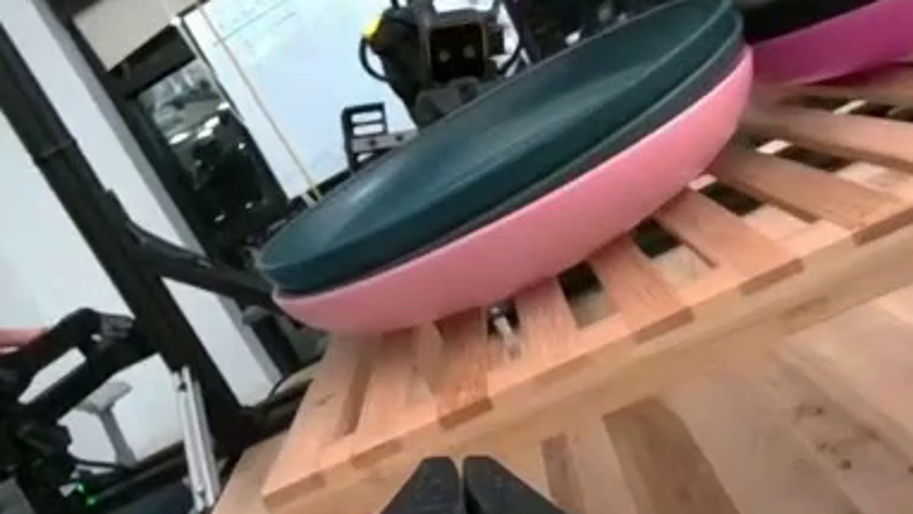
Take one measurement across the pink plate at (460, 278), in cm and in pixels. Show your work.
Actual size ≈ 14.8 cm
Edge pixels: (330, 329), (738, 119)
Size in pixels = √((738 − 330)² + (329 − 119)²) = 459 px
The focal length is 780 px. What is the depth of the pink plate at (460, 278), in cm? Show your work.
Depth = focal length × actual size / size in pixels = 780 × 14.8 / 459 = 25.2 cm
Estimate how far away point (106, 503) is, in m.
0.898
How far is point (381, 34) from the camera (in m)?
0.625
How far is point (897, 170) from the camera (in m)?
0.203
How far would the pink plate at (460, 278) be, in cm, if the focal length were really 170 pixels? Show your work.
Depth = focal length × actual size / size in pixels = 170 × 14.8 / 459 = 5.5 cm
